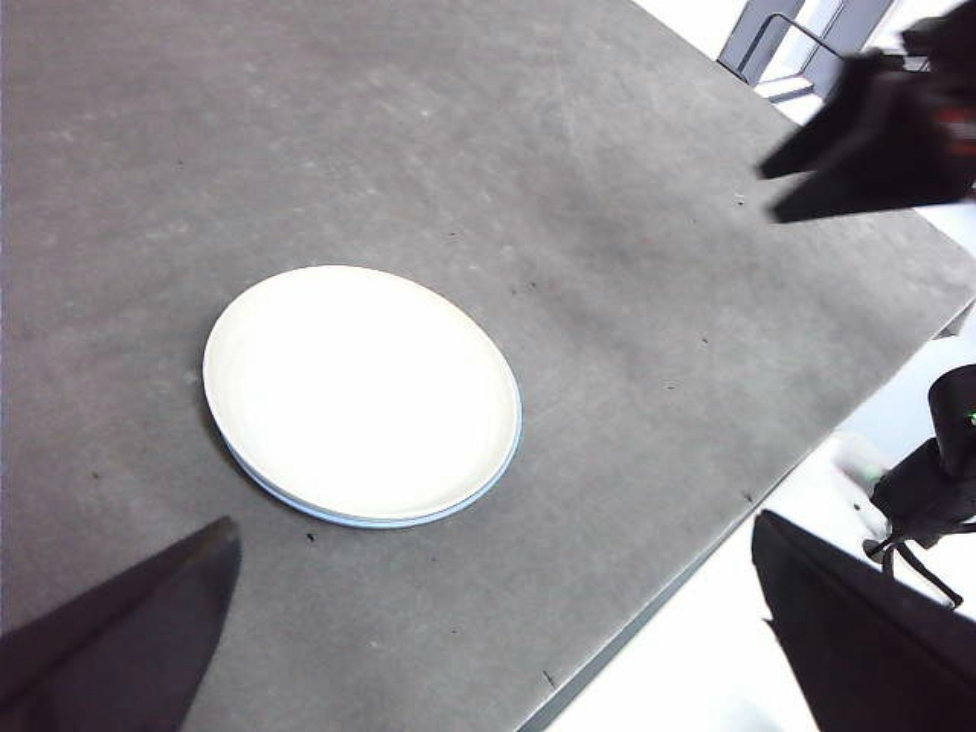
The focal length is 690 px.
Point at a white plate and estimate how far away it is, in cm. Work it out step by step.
Location: (362, 389)
Edges: (208, 337), (511, 458)
Span in the image = sqrt((511 - 208)**2 + (458 - 337)**2) = 326 px
Actual span ~ 21.3 cm
Distance = focal length * actual span / span in the image = 690 * 21.3 / 326 = 45.1 cm
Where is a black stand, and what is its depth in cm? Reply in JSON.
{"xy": [931, 488], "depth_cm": 51.2}
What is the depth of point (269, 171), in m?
0.60
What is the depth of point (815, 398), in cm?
62.6
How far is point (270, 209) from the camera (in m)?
0.57
